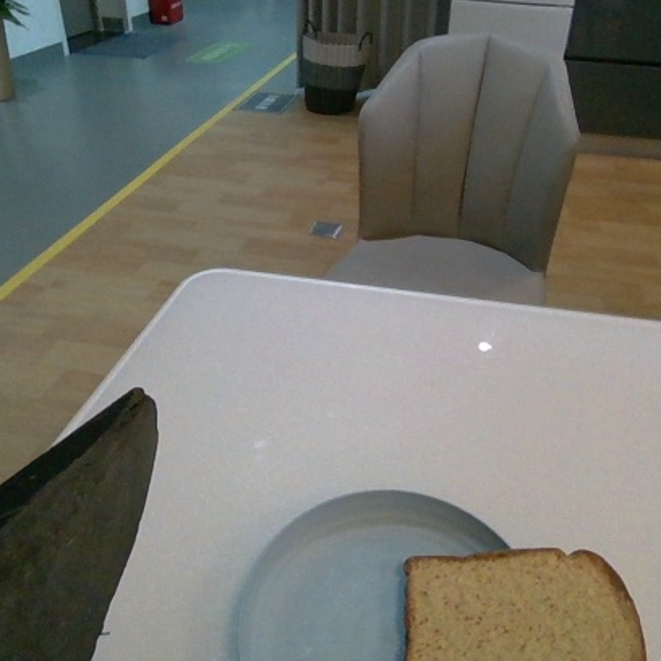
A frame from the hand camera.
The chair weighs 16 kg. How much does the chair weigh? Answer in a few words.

16 kg

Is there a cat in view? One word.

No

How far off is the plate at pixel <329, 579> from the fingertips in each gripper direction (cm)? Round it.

left 3 centimetres, down 34 centimetres, forward 21 centimetres

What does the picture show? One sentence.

A white table with a slice of bread on a blue-grey plate, and an empty chair on the far side.

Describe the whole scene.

A slice of bread rests on a round blue-grey plate on a glossy white table, with a dark pointed shape at the left edge. An upholstered beige-grey chair stands on the far side of the table. Behind it are a wood-look floor, a yellow line, a grey-blue floor area and a striped basket.

